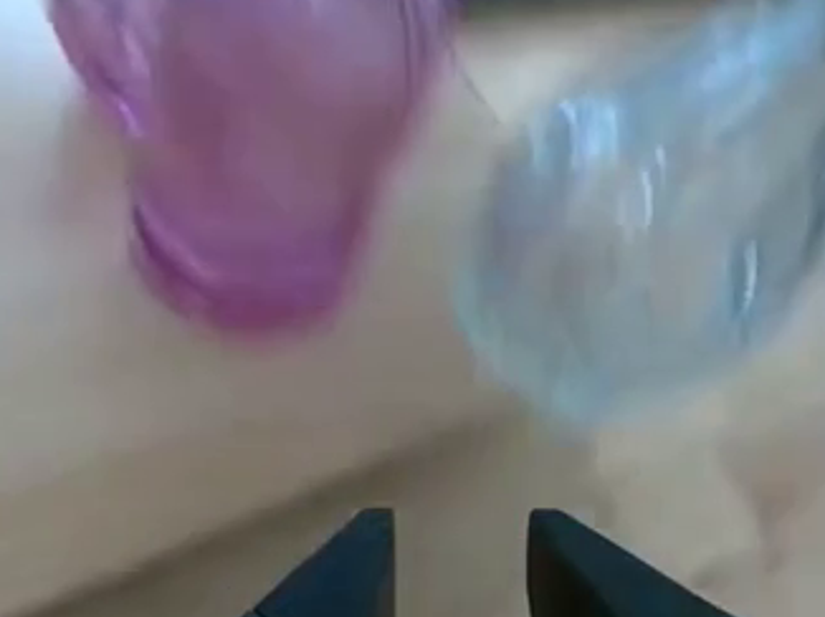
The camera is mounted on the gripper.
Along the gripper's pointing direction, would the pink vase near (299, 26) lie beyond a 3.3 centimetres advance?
yes
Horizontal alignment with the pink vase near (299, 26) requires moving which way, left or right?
left
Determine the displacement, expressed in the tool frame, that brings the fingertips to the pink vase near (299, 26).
left 2.9 centimetres, then up 7.0 centimetres, then forward 8.0 centimetres
